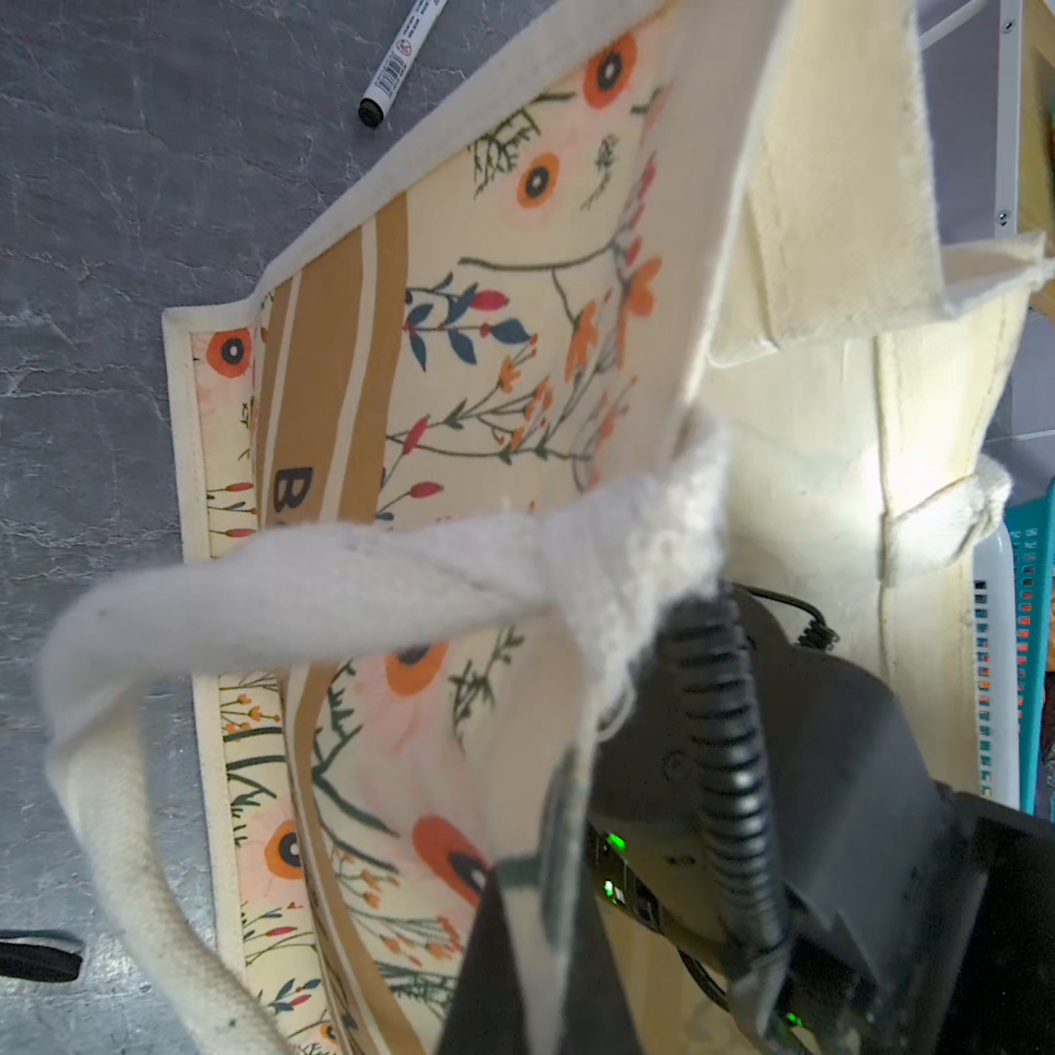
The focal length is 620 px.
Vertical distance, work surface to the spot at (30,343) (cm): 0.0
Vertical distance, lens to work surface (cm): 33.7
